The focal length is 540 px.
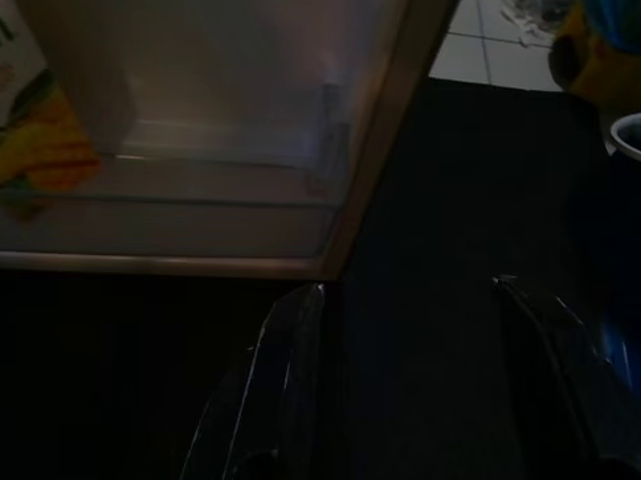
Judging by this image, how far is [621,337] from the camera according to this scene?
85.8 centimetres

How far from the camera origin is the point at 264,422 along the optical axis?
7.2 centimetres

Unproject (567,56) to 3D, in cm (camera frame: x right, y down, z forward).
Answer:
(50.9, -37.9, 105.5)

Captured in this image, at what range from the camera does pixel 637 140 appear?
0.758 m

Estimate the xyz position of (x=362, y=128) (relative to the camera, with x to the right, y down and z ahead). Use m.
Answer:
(0.036, -0.094, 0.451)

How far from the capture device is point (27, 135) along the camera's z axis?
1.208 feet

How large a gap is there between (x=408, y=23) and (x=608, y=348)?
723 mm

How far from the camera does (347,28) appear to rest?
36.3 centimetres

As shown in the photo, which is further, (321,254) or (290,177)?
(321,254)

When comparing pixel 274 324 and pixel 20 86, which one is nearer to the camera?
pixel 274 324

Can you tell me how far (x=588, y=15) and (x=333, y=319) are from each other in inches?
28.71

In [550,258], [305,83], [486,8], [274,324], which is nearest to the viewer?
[274,324]

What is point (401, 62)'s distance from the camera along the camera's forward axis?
0.384 metres

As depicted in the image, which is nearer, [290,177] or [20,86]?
[20,86]

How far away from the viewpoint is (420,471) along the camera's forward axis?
2.416 feet

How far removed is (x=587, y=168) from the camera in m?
0.987

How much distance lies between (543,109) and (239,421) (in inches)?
43.38

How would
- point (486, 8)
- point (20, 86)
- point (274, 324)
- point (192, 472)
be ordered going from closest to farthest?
point (192, 472) → point (274, 324) → point (20, 86) → point (486, 8)

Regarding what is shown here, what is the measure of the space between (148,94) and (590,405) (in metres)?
0.410

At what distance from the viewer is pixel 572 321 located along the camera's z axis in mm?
85

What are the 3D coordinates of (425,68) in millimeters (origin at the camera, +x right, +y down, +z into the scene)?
(79, -129, 391)

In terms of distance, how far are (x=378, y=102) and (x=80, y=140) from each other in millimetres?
225
